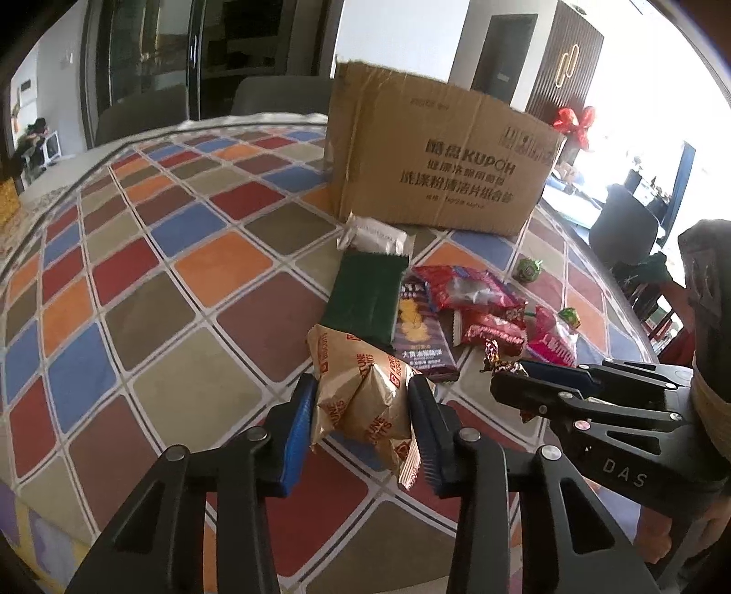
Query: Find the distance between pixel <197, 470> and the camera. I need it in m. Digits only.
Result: 0.061
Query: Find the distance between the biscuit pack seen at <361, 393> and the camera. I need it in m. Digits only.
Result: 0.107
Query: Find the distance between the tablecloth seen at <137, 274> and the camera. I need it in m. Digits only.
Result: 0.181
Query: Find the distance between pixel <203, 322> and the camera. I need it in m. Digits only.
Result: 0.167
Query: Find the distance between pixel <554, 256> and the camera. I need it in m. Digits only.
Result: 0.312
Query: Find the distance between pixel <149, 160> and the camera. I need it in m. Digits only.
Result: 0.336
